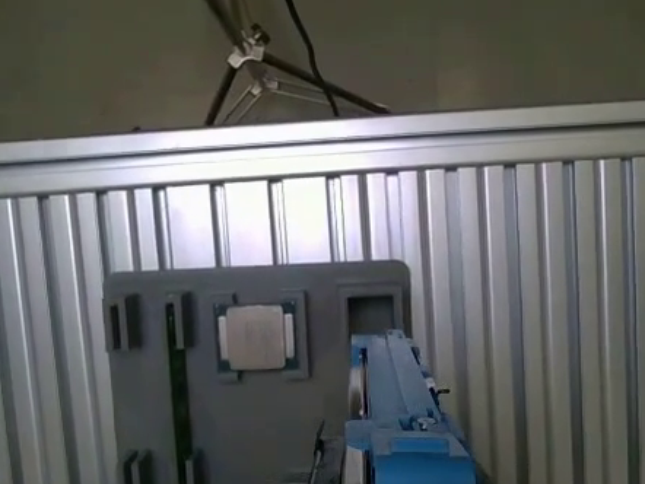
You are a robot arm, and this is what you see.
**From the camera, how far is the point at x=441, y=331? Answer in m.**
0.39 meters

**distance camera the point at x=151, y=95
Answer in m.**
1.20 meters

**Find the distance between the point at x=216, y=72 and the camera. Answer in m.**
1.19 meters

**i need the depth for the point at x=626, y=395
Answer in m.**
0.38 meters

**The point at x=422, y=422 and the point at x=288, y=28: which is further from the camera?**
the point at x=288, y=28

**Checking: how far is the point at x=129, y=35 from the point at x=216, y=72? Answer in m.**
0.19 meters

**What's the straight distance from the point at x=422, y=422 over to the point at x=151, y=95? Answer in m.**
1.18 meters

